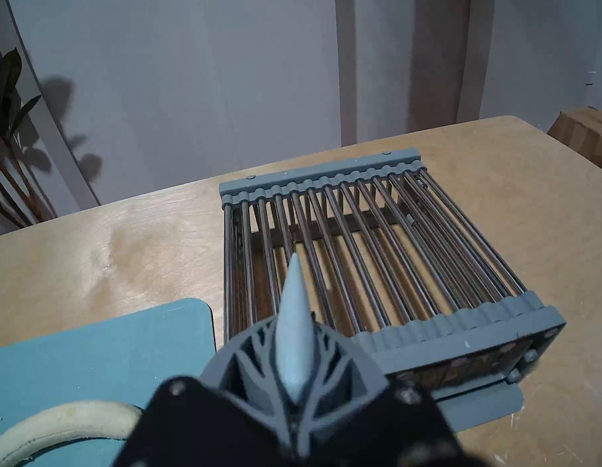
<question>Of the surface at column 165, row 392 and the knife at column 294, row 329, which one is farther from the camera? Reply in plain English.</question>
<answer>Of the knife at column 294, row 329 and the surface at column 165, row 392, the one with the larger depth is the knife at column 294, row 329.</answer>
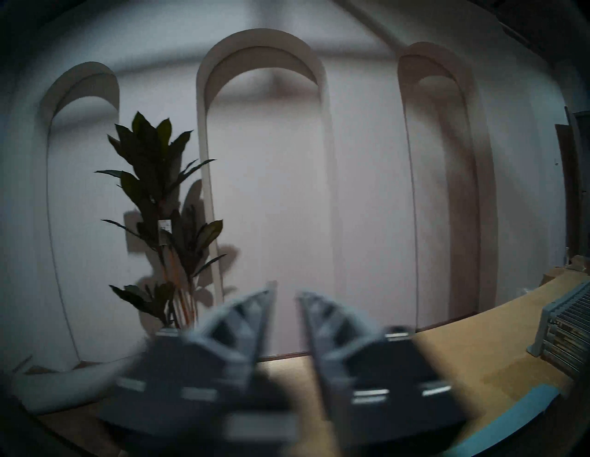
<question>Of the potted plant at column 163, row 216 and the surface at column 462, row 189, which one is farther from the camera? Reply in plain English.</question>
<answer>Of the surface at column 462, row 189 and the potted plant at column 163, row 216, the one with the larger depth is the surface at column 462, row 189.</answer>
